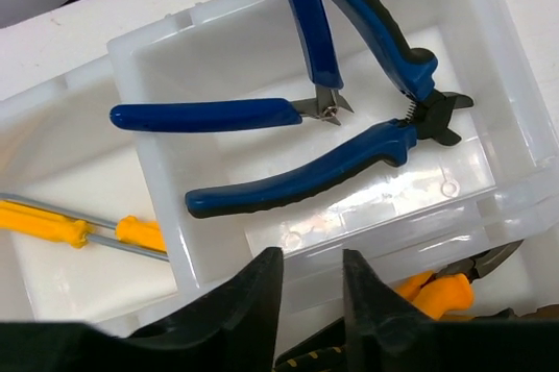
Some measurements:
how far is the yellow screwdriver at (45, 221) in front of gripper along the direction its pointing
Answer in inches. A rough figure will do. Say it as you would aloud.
Three inches.
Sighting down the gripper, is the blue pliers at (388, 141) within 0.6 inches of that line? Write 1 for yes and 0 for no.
0
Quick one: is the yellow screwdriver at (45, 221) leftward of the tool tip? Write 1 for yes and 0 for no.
1
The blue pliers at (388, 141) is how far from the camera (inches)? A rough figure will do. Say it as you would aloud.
Seven inches.
